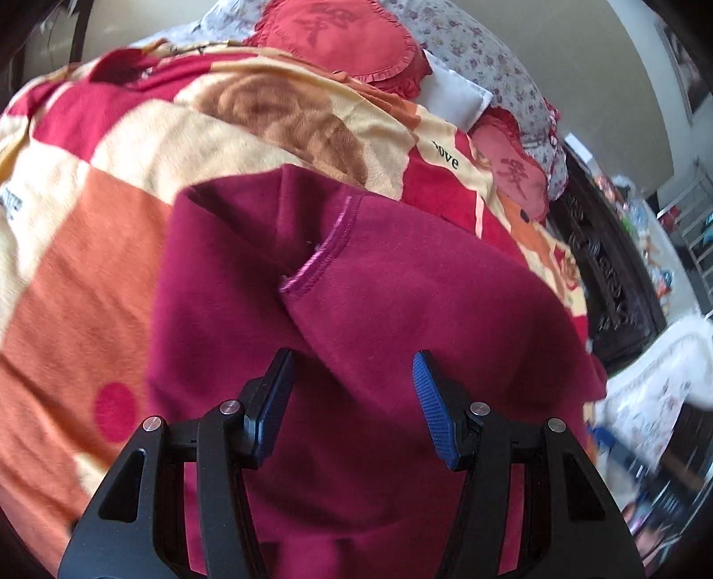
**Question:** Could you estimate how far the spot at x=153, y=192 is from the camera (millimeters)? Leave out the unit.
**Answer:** 118

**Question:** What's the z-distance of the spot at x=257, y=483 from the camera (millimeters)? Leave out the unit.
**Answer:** 90

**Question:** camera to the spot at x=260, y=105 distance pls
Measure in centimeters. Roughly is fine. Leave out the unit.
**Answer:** 19

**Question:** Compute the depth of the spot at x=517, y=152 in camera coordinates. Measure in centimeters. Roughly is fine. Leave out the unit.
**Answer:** 66

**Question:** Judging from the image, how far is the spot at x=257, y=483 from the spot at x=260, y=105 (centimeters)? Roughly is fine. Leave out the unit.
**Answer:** 27

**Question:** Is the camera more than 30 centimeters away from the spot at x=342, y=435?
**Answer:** No.

